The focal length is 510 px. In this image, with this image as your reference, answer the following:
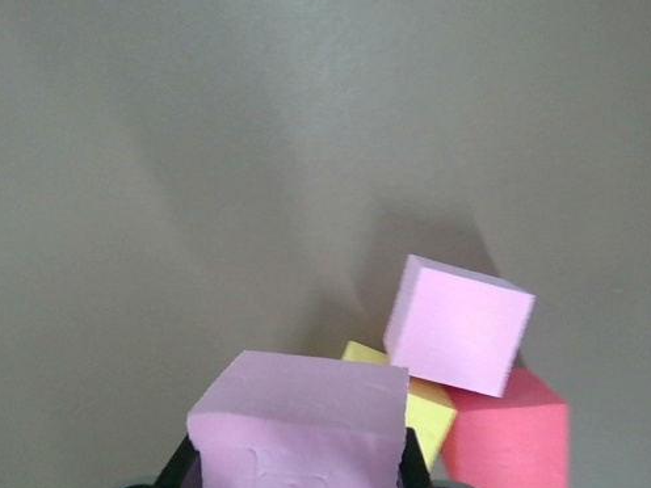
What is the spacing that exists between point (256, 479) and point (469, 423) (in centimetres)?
17.7

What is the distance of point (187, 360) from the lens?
13.32 inches

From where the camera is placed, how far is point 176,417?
1.124 ft

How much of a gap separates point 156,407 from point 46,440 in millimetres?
83

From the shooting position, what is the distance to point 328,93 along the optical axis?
318 mm

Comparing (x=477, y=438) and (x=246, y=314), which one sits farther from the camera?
(x=246, y=314)

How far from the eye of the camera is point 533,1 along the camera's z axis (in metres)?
0.310

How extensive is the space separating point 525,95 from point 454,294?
5.41 inches

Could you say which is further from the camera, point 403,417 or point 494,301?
point 494,301

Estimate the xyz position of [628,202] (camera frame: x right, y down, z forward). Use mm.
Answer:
(192, -26, 320)

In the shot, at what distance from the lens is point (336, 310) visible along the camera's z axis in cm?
33.2

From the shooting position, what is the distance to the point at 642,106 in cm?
31.4

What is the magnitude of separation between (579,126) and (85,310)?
338 millimetres

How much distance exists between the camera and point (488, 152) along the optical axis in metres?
0.319

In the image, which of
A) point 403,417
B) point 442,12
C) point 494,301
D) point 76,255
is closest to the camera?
point 403,417

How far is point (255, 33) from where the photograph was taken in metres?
0.316

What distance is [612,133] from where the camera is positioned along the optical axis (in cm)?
31.6

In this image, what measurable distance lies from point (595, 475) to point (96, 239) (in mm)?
375

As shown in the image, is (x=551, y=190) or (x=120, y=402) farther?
(x=120, y=402)

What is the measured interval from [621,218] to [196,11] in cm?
29.4

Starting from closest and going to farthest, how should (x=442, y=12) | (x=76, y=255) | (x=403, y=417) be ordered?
(x=403, y=417), (x=442, y=12), (x=76, y=255)

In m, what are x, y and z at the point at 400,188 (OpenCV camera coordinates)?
(0.048, -0.035, 0.323)

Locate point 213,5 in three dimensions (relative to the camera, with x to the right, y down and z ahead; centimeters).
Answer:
(-6.7, -14.3, 31.5)
